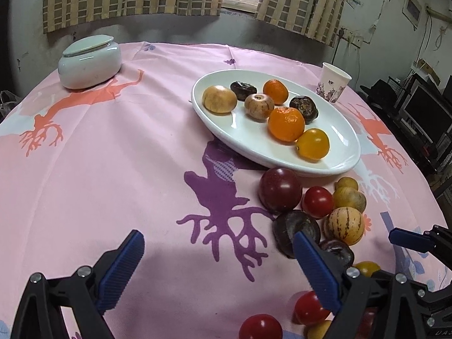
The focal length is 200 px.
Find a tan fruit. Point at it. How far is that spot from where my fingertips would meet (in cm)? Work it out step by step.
Where the fingertips would meet: pixel (217, 227), depth: about 13.1 cm
Tan fruit: pixel (220, 100), depth: about 23.3 cm
Forward = object depth - fingertip depth = 23.3 - 13.1 = 10.2 cm
Right of the fingertips: about 0.4 cm
Down from the fingertips: about -13.0 cm
Total distance = sqrt(forward^2 + right^2 + down^2) = sqrt(10.2^2 + 0.4^2 + (-13.0)^2) = 16.5 cm
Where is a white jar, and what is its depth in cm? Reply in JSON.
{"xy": [91, 60], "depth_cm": 24.3}
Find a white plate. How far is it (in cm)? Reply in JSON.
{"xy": [248, 136], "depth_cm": 23.4}
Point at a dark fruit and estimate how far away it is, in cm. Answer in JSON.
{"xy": [291, 222], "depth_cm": 14.7}
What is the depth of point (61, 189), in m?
0.15
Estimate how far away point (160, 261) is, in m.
0.13
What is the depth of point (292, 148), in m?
0.23
